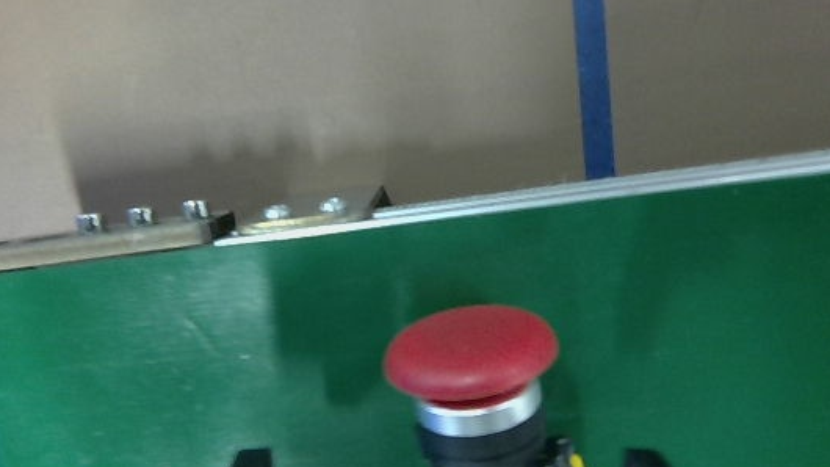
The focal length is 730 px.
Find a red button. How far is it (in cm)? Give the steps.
Position in the image: (478, 353)
Edge pixels: (385, 375), (555, 336)
Size in pixels = √((555 − 385)² + (375 − 336)²) = 174 px
Actual size ≈ 4.2 cm
Depth = focal length × actual size / size in pixels = 730 × 4.2 / 174 = 17.6 cm
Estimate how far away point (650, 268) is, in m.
0.18
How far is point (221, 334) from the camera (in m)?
0.19
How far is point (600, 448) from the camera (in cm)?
19.2
